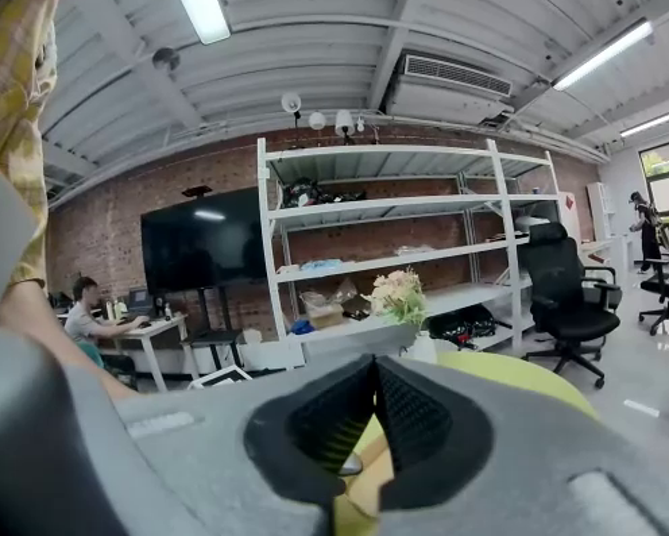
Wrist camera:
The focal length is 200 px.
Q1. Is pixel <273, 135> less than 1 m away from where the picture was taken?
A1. no

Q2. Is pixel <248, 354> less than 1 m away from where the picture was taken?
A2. no

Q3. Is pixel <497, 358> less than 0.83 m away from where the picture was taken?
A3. yes

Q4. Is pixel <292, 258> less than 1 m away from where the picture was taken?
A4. no

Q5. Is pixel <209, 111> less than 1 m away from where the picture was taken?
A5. no

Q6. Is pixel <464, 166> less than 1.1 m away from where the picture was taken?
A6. no

